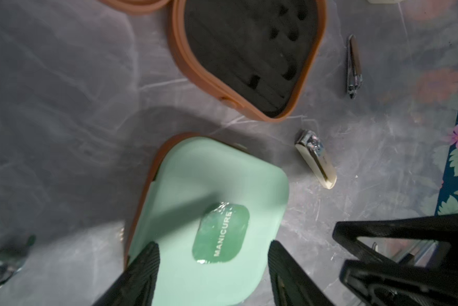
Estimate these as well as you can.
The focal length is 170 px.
Say left or right: where is the lid @ x=134, y=3 relative to the gripper in the picture?
left
Tell me whether the cream-handled clipper @ x=309, y=145 has to head closer to the camera or farther from the camera to reach the lid @ x=134, y=3.
closer
Using the cream-handled clipper @ x=309, y=145 as the anchor, which vertical direction in the image is the lid @ x=134, y=3? Answer up or down.
up
Hey, are your fingertips off to the left of the cream-handled clipper @ x=309, y=145? True or false?
true
